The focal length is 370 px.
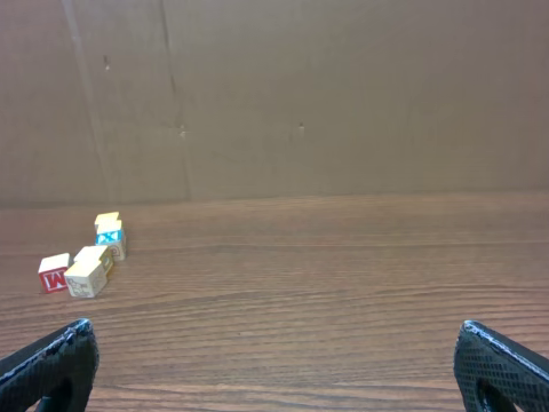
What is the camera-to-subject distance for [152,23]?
0.531 m

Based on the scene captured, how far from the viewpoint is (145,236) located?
1.764 feet

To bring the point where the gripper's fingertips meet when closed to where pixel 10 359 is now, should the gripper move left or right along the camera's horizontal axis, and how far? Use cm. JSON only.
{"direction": "left", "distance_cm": 5.0}

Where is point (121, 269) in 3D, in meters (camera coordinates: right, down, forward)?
(-0.191, 0.079, 0.463)

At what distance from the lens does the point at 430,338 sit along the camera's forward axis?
1.095 ft

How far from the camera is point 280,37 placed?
53.2 cm

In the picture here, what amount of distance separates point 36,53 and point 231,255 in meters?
0.433

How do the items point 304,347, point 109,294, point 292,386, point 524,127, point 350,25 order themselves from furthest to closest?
point 524,127 → point 350,25 → point 109,294 → point 304,347 → point 292,386

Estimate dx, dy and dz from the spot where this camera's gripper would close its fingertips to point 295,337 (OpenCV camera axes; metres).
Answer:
(0.020, 0.087, 0.250)

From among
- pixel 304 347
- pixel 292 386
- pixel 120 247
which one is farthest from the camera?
pixel 120 247

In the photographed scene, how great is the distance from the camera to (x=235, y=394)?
0.295 metres

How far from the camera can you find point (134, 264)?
0.472m

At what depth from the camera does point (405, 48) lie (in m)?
0.531

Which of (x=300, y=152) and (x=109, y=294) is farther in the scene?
(x=300, y=152)

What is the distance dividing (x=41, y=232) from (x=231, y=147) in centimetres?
32.3

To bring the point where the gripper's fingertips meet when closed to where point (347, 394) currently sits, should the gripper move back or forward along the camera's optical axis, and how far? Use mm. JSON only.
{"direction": "forward", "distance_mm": 194}

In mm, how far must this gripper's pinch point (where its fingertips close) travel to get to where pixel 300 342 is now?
261

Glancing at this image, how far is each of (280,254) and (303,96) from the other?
249 mm

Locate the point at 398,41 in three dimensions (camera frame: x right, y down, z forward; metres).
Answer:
(0.178, -0.235, 0.527)

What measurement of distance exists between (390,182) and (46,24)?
582 mm

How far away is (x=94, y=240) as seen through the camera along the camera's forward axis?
53.5 centimetres

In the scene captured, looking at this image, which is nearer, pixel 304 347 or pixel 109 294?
pixel 304 347

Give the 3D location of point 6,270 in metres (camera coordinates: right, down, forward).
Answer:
(-0.348, 0.084, 0.476)

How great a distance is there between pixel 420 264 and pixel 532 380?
0.392 meters

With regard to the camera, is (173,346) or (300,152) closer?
(173,346)

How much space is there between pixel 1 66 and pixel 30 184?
19.8cm

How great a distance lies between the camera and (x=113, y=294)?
41.8 cm
